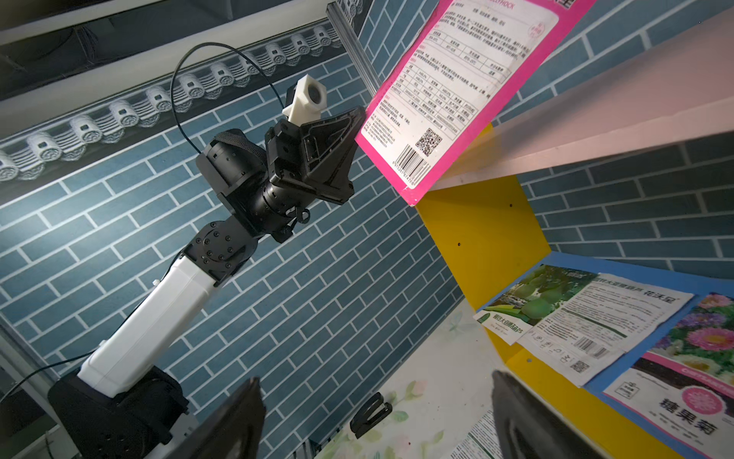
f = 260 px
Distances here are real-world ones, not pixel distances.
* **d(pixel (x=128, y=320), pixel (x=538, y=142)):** 44 cm
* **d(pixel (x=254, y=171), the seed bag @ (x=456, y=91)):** 23 cm
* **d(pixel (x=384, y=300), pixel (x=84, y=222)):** 75 cm
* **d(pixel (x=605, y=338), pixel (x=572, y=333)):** 4 cm
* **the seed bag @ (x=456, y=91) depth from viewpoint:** 20 cm
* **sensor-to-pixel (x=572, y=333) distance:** 36 cm
